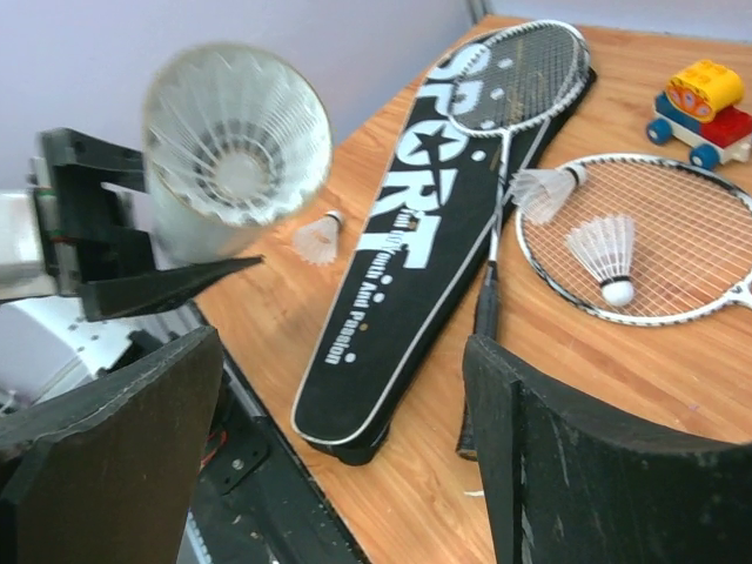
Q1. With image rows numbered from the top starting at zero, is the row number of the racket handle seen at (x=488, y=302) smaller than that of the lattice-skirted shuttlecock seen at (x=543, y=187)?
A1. no

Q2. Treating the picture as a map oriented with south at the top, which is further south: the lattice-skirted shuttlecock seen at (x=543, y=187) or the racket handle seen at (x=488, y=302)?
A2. the lattice-skirted shuttlecock

